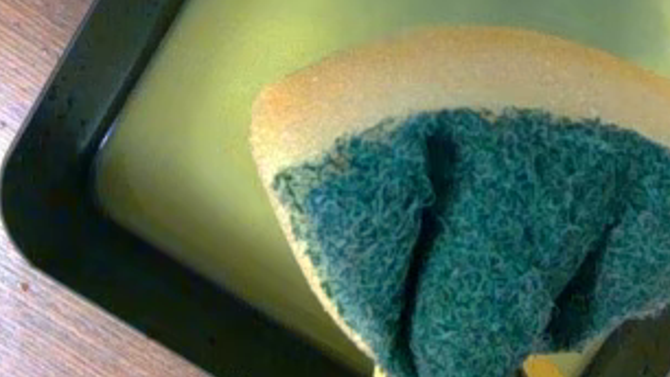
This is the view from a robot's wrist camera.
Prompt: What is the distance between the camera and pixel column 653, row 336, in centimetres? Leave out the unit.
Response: 20.0

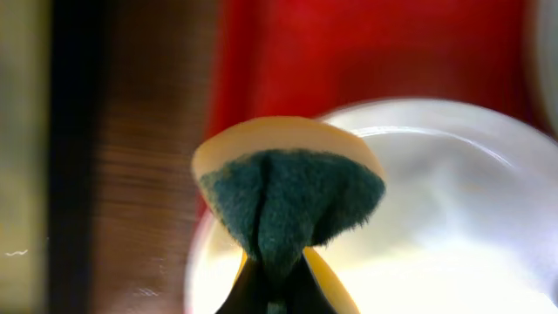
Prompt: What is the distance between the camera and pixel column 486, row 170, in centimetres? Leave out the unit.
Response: 13.1

